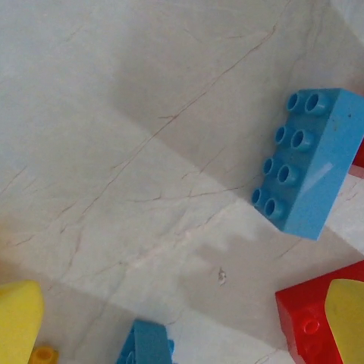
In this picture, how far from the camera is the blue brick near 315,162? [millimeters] 122 mm
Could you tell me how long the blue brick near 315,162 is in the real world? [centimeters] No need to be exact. 6 cm
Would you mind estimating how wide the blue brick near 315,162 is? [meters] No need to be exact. 0.03 m
